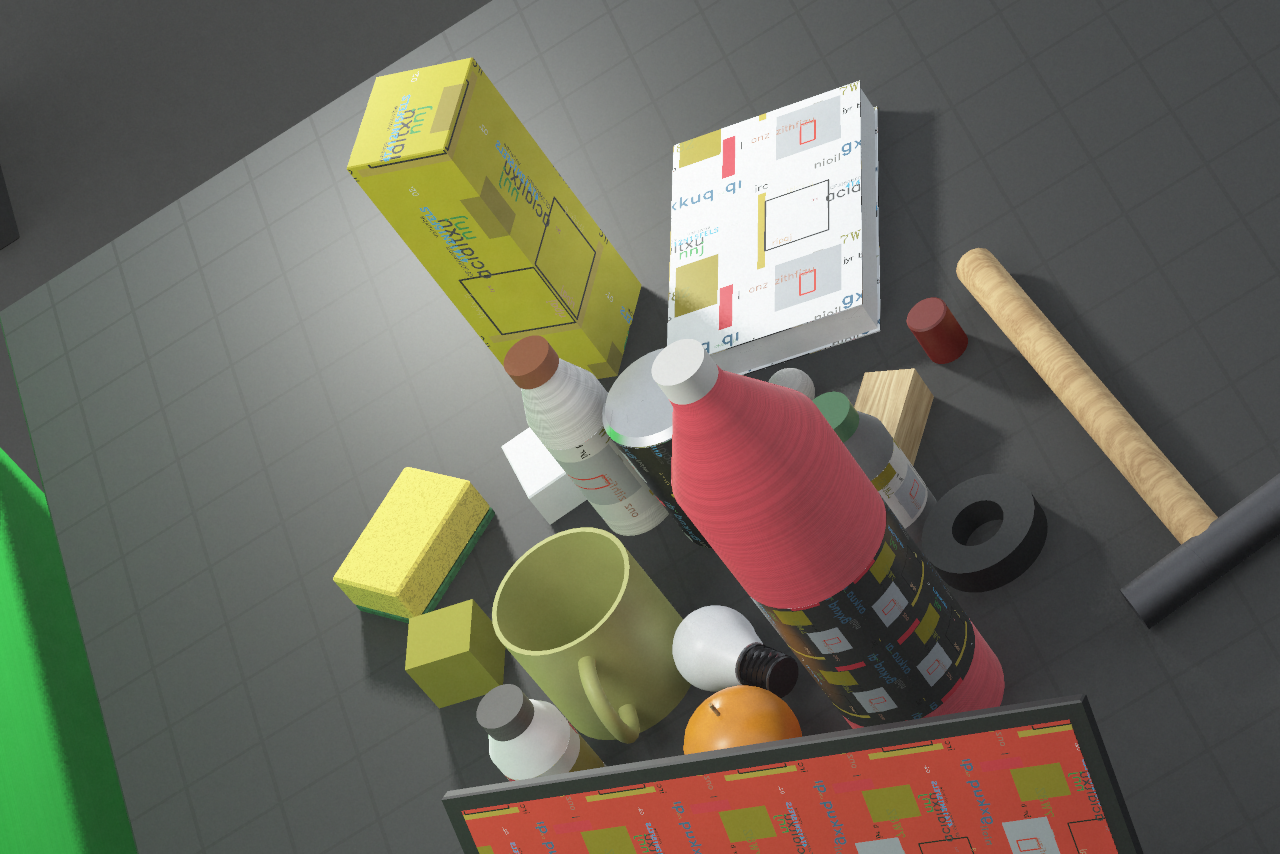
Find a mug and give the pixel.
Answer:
(579, 658)

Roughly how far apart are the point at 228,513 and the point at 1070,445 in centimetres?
60.8

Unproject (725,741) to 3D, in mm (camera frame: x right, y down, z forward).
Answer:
(47, 173, 2239)

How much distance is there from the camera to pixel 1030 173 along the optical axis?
2.49m

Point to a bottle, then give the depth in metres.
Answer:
(819,547), 2.107 metres

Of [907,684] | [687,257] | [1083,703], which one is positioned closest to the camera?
[1083,703]

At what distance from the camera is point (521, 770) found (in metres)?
2.29

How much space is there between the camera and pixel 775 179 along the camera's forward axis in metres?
2.56

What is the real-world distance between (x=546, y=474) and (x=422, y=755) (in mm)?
191

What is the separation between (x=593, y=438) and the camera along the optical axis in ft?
7.87

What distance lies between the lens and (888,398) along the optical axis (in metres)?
2.39

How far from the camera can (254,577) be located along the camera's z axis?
2603 mm

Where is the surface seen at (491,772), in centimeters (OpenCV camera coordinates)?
(-8.7, 20.3, 239.4)

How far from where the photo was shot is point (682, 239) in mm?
2566

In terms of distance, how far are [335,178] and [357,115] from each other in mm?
58

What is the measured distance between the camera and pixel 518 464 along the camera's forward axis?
98.61 inches

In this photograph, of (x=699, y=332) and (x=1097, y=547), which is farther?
(x=699, y=332)

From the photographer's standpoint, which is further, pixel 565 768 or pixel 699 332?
pixel 699 332

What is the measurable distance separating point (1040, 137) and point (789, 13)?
0.26 metres
